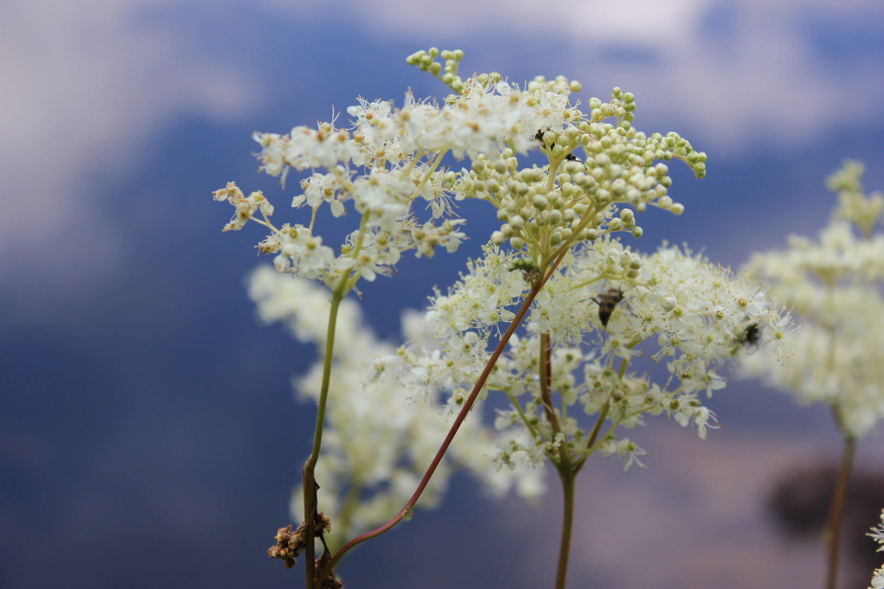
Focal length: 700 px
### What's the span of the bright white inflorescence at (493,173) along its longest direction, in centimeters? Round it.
9 cm.

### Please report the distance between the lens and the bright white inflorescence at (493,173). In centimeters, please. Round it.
The depth is 14 cm.

